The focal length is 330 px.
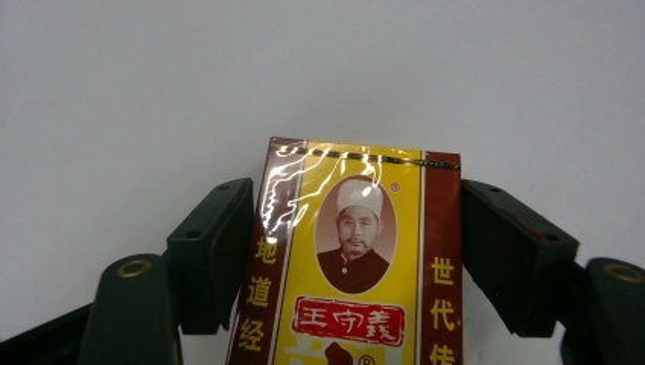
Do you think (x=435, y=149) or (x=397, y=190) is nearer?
(x=397, y=190)

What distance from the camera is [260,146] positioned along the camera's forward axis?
13.1cm

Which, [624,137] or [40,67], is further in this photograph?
[40,67]

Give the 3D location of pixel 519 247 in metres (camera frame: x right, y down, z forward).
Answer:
(0.041, 0.013, 0.068)

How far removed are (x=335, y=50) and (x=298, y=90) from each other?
1.02 inches

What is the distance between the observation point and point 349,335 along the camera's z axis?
0.084 metres

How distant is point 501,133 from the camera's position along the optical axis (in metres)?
0.129

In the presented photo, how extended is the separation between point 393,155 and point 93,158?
11.8 centimetres

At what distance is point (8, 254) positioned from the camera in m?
0.120

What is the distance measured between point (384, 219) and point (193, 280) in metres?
0.052

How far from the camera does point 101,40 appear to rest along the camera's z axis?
15.4 centimetres

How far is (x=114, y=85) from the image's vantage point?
0.473 ft

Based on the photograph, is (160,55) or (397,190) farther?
(160,55)

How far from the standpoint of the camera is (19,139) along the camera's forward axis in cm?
13.7

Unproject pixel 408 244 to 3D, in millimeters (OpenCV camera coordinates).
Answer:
(24, 17, 92)

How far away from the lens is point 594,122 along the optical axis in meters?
0.129

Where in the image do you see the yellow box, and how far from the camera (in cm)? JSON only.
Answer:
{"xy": [358, 257], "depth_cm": 9.1}

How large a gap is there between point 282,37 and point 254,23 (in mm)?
16
